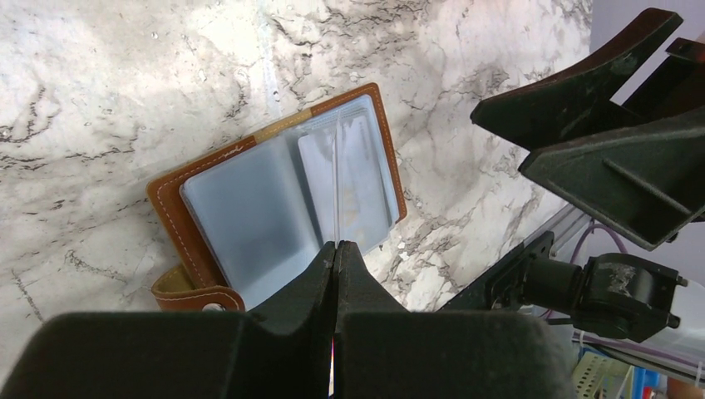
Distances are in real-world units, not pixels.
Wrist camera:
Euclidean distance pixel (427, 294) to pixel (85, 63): 290 millimeters
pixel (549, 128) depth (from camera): 221 millimeters
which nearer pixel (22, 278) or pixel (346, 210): pixel (22, 278)
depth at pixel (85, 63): 138 millimeters
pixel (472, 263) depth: 381 millimeters
